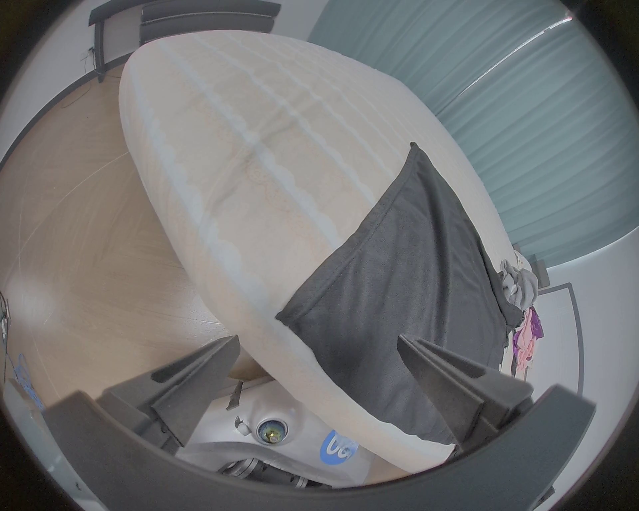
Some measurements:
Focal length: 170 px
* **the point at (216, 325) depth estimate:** 44 cm
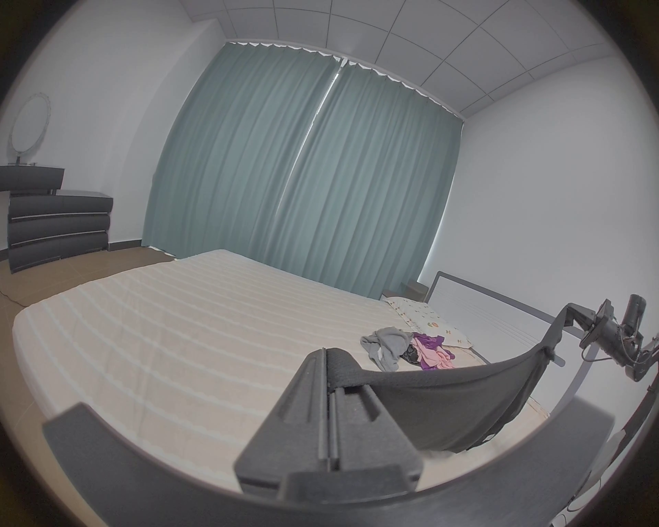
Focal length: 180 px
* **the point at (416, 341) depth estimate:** 77 cm
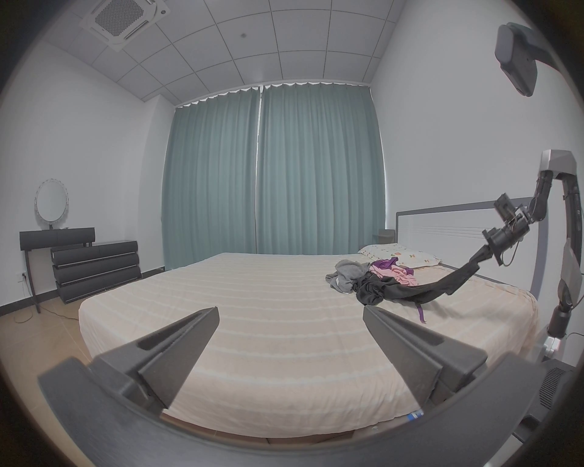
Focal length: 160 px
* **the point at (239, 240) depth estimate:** 202 cm
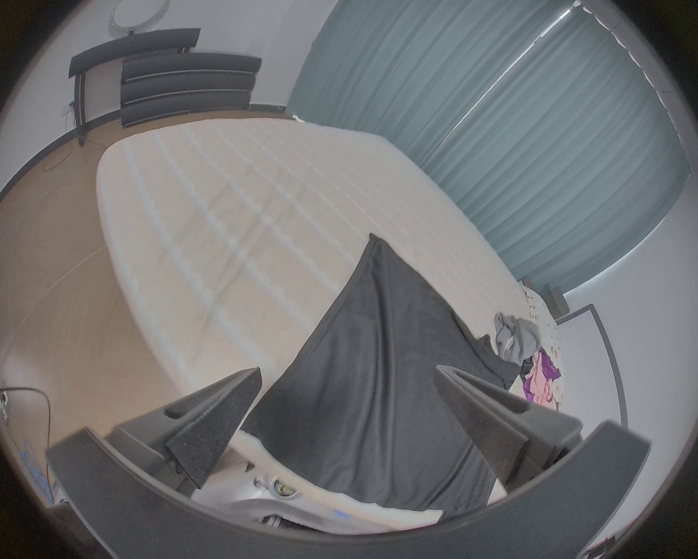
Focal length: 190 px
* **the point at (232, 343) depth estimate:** 20 cm
